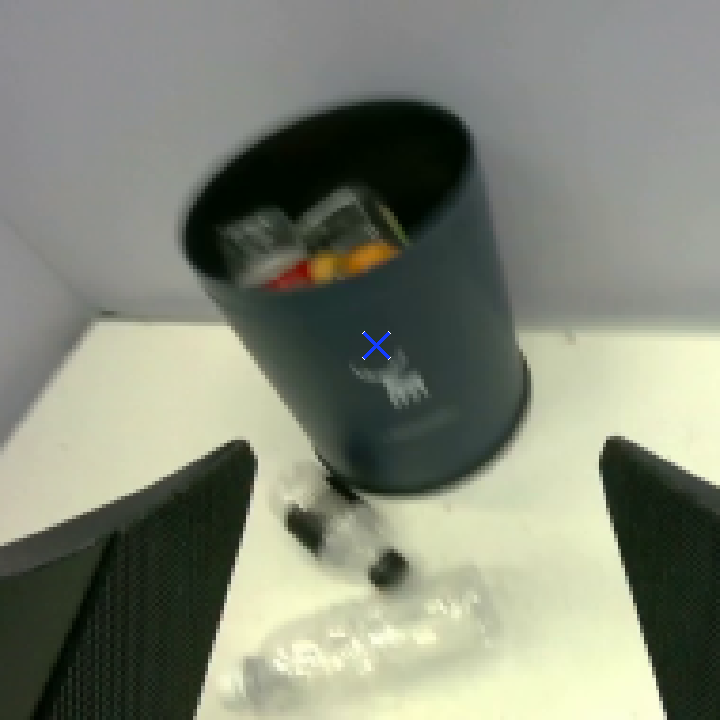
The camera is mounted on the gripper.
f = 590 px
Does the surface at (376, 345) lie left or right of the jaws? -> left
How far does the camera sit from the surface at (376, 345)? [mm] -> 387 millimeters
